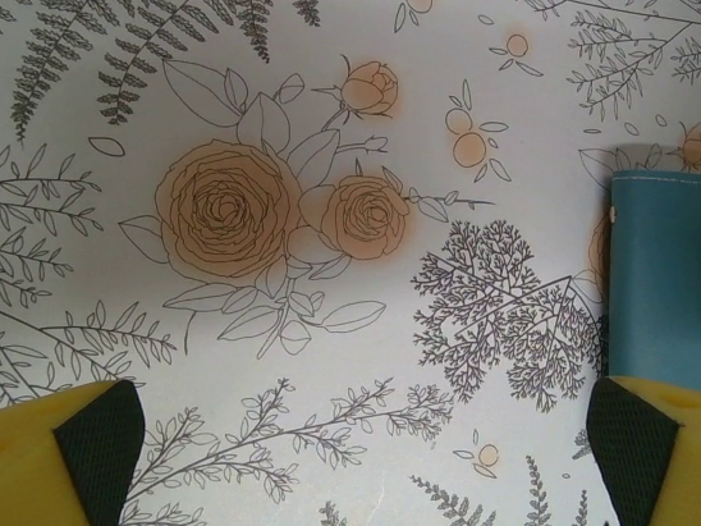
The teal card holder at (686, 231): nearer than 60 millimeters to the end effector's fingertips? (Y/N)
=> N
